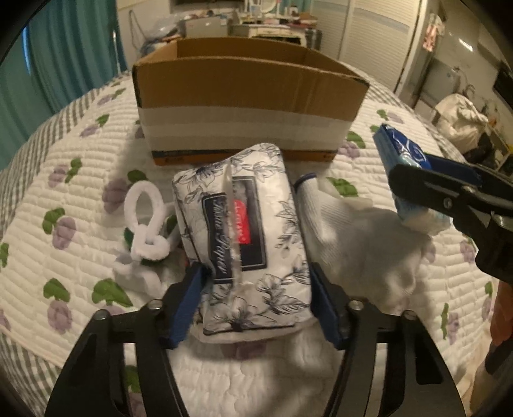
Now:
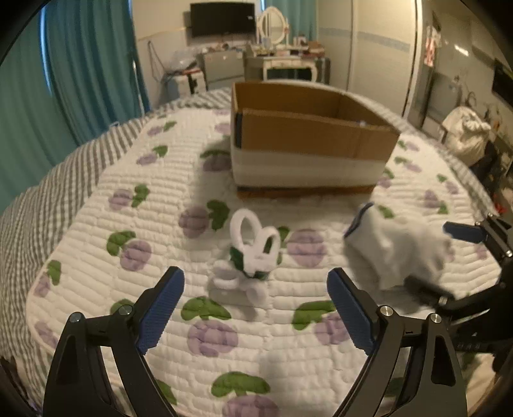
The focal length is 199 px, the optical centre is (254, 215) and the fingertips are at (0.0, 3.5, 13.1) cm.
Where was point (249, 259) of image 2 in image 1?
[136, 244]
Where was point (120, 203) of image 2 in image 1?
[56, 179]
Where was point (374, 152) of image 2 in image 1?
[330, 107]
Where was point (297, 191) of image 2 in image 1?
[223, 155]
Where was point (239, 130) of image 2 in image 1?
[137, 85]
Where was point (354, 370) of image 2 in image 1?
[250, 400]
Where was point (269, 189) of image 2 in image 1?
[187, 154]
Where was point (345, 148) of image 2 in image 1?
[282, 98]
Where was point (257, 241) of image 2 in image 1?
[152, 221]
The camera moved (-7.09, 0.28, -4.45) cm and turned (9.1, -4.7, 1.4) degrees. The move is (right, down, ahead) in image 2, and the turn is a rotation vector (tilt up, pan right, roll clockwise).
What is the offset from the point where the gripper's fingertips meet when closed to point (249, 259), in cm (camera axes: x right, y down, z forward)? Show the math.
Match in image 1: (136, 244)
Lens distortion: too large to triangulate
Depth by eye: about 17.2 cm
Right of the camera = (x - centre x) * depth / focal length = (249 - 254) * 17.2 / 199 = -0.4 cm
Down from the camera = (y - centre y) * depth / focal length = (259 - 215) * 17.2 / 199 = 3.8 cm
Offset = (right, down, depth) - fingertips = (-0.4, 3.8, 17.2) - (0.0, 3.5, 13.1) = (-0.4, 0.3, 4.1) cm
Between the fingers? no
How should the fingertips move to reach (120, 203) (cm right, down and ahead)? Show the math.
Match in image 1: (56, 179)
Lens distortion: too large to triangulate
Depth by eye: about 24.7 cm
Right of the camera: about -19.9 cm
Down from the camera: about -1.8 cm
Offset = (right, down, depth) - fingertips = (-19.9, -1.8, 24.7) - (0.0, 3.5, 13.1) = (-19.9, -5.3, 11.6) cm
Between the fingers? no
